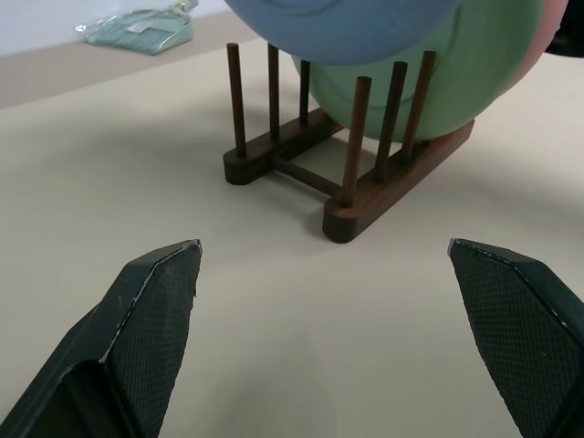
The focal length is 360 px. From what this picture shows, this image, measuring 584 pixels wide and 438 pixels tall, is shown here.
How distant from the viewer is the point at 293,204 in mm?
250

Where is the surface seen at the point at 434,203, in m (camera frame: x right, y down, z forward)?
(0.102, -0.012, 0.259)

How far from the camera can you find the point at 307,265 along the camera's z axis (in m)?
0.207

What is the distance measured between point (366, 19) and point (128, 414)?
17.1cm

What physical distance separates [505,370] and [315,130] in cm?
25.9

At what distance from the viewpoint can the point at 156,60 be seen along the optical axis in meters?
0.505

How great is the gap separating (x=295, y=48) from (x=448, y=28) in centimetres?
9.1

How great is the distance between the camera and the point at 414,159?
0.870 feet

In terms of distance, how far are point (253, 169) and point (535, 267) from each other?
0.213 meters

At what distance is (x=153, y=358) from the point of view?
0.230ft

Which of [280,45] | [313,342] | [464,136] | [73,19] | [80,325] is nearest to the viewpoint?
[80,325]

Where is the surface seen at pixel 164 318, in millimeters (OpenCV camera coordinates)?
(-27, 21, 76)

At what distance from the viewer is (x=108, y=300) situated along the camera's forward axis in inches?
2.58

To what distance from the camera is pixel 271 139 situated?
285mm

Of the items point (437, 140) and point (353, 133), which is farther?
point (437, 140)

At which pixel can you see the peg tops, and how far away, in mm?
(271, 56), 248 mm

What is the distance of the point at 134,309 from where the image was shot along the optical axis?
6.4 centimetres

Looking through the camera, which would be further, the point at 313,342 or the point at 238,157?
the point at 238,157
